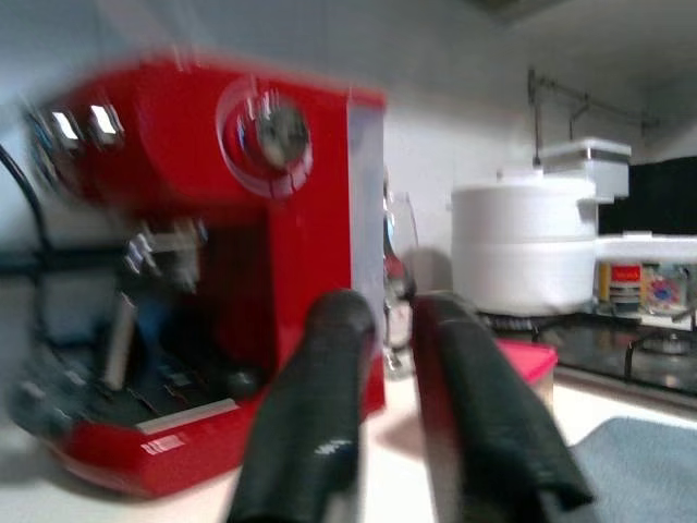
- What distance separates point (362, 125) from the camera in cm? Round it.
- 36 centimeters
- please estimate depth for point (373, 126)
Answer in cm. Round it.
- 36 centimeters
- At what distance from the camera does point (300, 106) appear in cm? Round it.
- 31 centimeters
- When you look at this photo, can you tell me which of the two, point (396, 380) or point (141, 402), is positioned farther away from the camera that took it?
- Point (396, 380)
- depth of point (448, 353)
Answer in cm. Round it.
- 7 centimeters
